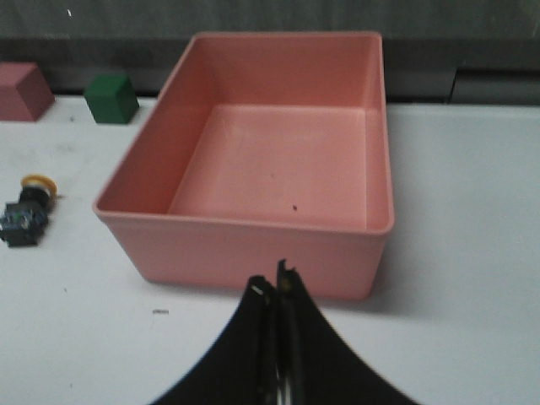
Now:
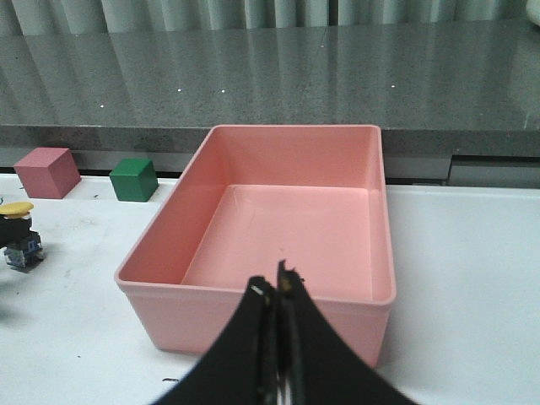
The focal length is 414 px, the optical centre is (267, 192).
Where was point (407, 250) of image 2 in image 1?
[405, 174]
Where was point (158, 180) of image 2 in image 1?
[138, 100]
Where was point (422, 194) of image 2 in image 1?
[423, 113]
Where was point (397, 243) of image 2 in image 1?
[395, 167]
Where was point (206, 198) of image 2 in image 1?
[190, 121]
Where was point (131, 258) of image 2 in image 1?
[108, 190]
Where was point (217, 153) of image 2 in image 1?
[200, 70]
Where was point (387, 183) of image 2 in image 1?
[387, 102]
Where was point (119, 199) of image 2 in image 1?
[97, 122]
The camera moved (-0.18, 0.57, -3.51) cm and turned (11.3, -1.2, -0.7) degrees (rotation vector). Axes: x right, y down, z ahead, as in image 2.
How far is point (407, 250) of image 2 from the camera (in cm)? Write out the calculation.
Same point in image 1: (405, 174)
Lens distortion: small
Corrected for the turn = (405, 174) rotated by (-11.3, 1.2, 0.7) degrees = (416, 258)
Parallax in x = 416 − 407 = 9 px, too small to triangulate
Depth ≈ 51.5 cm
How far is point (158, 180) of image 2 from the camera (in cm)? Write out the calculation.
Same point in image 1: (138, 100)
Lens distortion: small
Corrected for the turn = (138, 100) rotated by (-11.3, 1.2, 0.7) degrees = (151, 182)
Parallax in x = 151 − 158 = -7 px, too small to triangulate
Depth ≈ 69.6 cm
